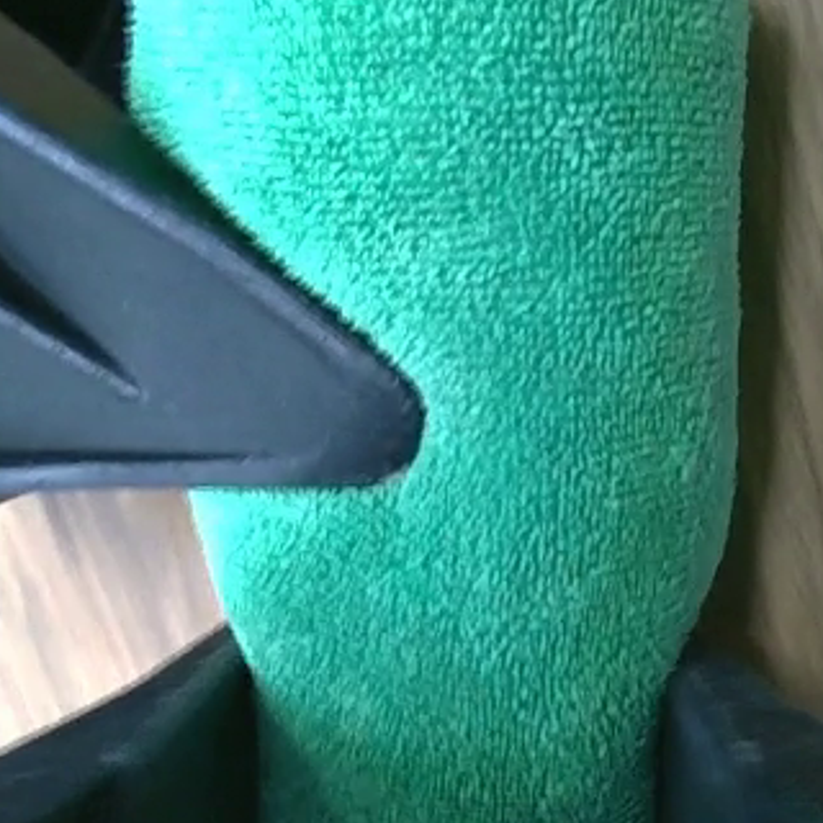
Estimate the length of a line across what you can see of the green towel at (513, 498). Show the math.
Actual size ≈ 6.1 cm
Endpoints: (196, 498), (729, 498)
Size in the image = 729 − 196 = 533 px
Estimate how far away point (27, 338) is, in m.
0.112
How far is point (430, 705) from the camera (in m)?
0.110
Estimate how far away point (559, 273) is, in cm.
9.8
